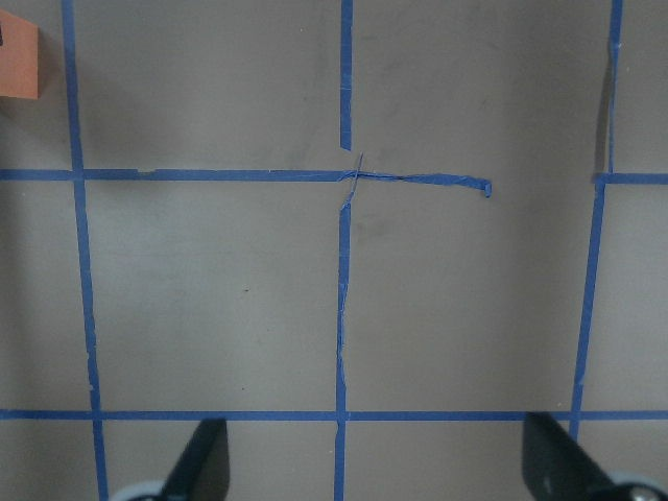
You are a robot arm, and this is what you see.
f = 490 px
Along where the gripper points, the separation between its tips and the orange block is 259 millimetres.
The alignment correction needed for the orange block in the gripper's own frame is 279 millimetres to the left and 214 millimetres up.
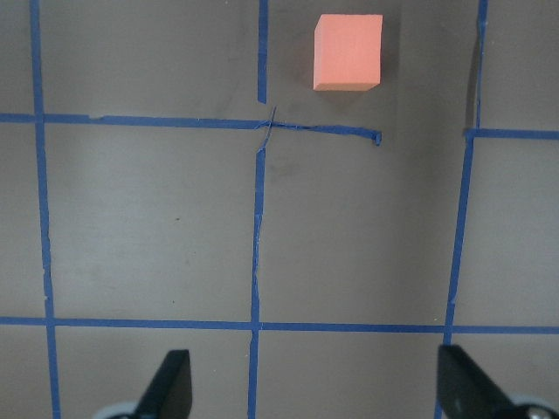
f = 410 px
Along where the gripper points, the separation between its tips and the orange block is 250 millimetres.
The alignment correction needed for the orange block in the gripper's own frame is 48 millimetres to the right and 198 millimetres up.
